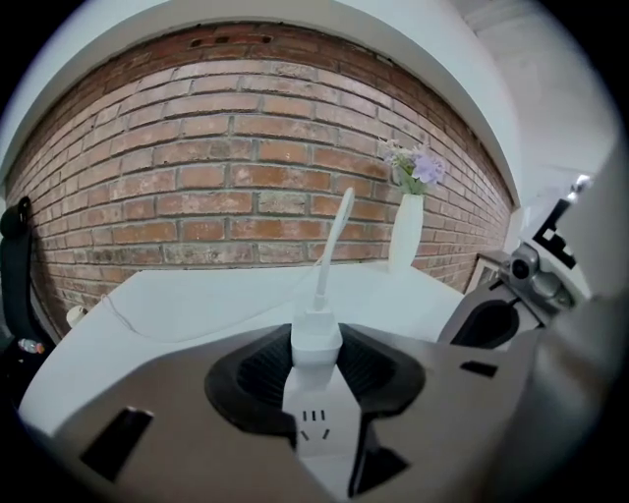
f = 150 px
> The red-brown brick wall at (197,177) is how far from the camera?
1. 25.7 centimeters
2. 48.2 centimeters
1
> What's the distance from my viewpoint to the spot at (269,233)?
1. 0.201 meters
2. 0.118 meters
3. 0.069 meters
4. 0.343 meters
4
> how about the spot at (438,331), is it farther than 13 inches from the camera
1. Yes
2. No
2
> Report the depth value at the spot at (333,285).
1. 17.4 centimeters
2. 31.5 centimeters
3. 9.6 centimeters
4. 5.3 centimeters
2
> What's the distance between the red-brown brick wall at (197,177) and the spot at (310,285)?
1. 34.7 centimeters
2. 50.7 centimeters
1
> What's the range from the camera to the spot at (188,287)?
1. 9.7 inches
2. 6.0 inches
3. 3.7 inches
1
